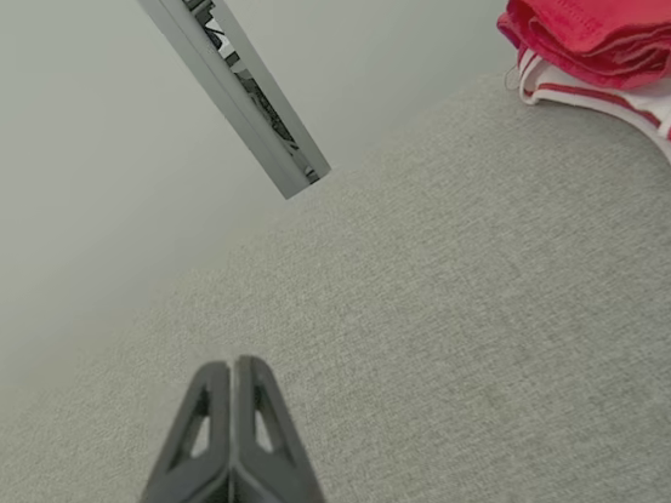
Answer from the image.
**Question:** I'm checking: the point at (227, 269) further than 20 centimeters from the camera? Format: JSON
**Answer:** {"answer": true}

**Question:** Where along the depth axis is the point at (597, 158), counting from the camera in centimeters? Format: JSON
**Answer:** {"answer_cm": 28}

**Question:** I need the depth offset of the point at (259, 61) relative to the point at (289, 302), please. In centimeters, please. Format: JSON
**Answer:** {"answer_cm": 37}

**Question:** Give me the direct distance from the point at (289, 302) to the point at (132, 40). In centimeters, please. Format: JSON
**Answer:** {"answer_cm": 47}

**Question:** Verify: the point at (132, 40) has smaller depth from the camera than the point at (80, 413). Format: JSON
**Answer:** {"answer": false}

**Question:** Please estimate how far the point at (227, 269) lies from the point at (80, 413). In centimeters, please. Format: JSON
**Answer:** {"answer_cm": 14}

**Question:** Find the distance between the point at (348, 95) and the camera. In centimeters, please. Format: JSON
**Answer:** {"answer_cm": 73}

